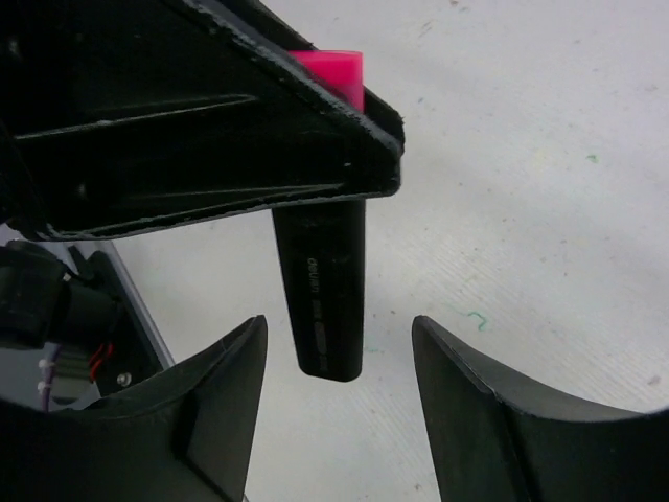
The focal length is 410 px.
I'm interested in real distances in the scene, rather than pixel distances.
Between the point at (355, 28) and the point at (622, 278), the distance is 37.4 cm.
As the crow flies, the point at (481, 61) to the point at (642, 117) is 14.2 cm.
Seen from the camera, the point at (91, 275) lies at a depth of 48.0 cm.
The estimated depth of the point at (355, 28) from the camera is 46.0 cm.
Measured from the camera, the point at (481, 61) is 37.2 cm away.
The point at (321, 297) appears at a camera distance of 12.1 cm.
